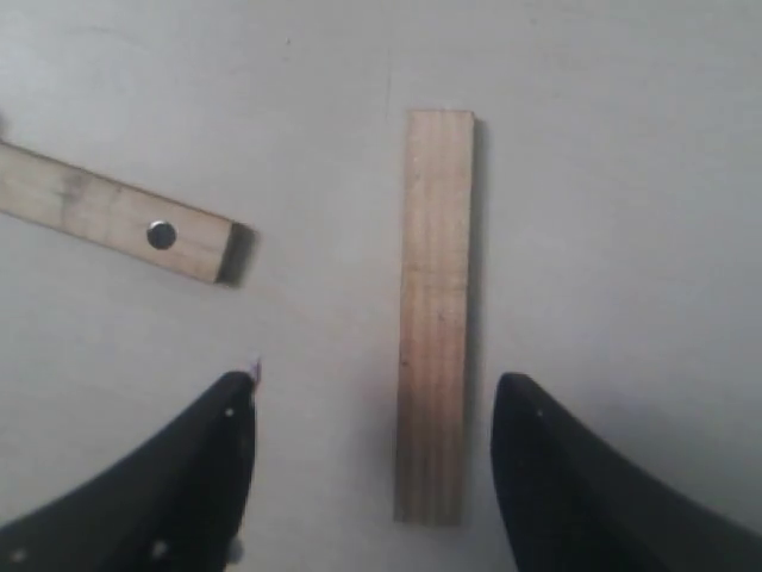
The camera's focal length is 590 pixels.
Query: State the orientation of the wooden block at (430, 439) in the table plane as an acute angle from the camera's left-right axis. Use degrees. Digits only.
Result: 88
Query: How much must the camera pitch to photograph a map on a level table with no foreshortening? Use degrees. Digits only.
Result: 4
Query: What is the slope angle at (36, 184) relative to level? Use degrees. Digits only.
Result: 1
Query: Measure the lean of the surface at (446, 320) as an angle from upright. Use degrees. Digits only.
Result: 86
